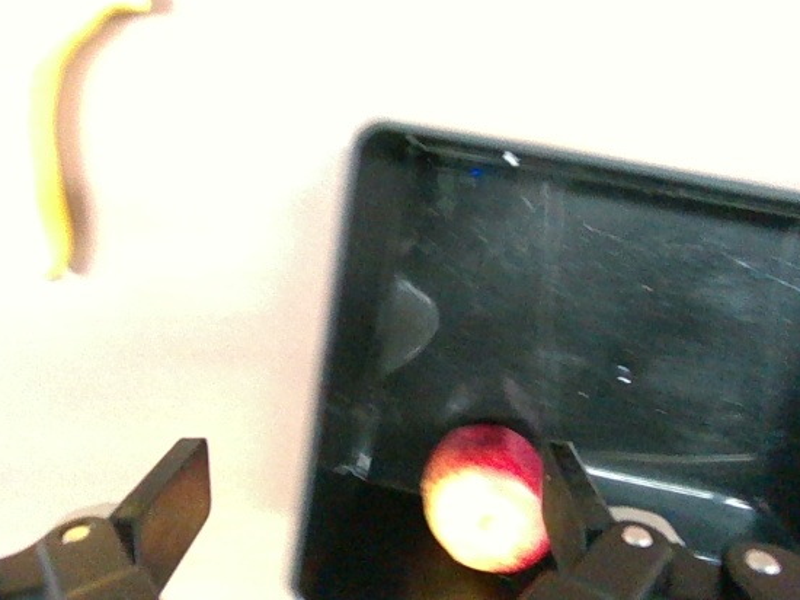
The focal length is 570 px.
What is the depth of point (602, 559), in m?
0.097
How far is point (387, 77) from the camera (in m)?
0.322
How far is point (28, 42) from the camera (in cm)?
35.0
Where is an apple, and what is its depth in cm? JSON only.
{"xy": [482, 495], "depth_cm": 29.2}
